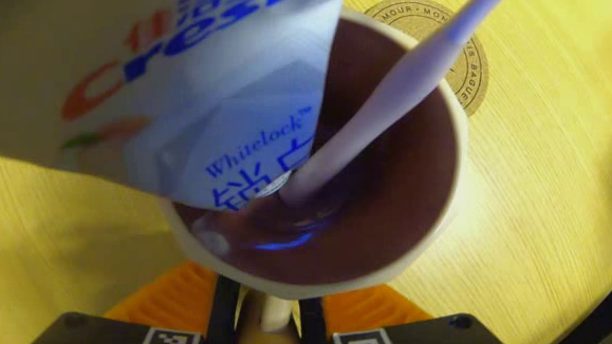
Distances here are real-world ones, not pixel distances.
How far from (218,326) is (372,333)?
44mm

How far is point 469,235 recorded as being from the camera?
0.194 meters

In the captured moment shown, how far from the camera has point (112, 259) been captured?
17.3cm

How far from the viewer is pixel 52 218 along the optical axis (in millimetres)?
169

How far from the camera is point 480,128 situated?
0.646 ft

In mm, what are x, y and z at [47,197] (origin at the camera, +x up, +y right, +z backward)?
(-29, -160, -169)

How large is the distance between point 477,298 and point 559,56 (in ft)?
0.722

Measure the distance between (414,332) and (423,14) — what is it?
212 mm

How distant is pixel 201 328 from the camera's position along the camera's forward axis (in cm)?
8.8

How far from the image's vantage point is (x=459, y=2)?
0.660 ft

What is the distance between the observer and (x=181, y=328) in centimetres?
8.6

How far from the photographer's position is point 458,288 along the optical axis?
196 mm

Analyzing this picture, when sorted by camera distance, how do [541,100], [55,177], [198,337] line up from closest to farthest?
[198,337] → [55,177] → [541,100]

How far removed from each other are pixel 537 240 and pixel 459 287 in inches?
2.78

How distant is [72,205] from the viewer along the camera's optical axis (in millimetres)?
171

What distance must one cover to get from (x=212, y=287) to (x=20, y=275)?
6.91 inches

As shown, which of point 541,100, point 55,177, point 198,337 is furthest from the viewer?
point 541,100

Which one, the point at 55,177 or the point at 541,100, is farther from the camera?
the point at 541,100

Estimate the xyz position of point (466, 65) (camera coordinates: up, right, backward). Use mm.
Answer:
(74, 110, -199)

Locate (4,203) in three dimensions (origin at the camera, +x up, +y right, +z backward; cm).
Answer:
(-4.1, -20.1, -16.4)

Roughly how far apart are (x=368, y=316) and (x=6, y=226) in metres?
0.229

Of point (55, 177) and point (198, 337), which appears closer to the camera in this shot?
point (198, 337)

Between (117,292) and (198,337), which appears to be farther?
(117,292)
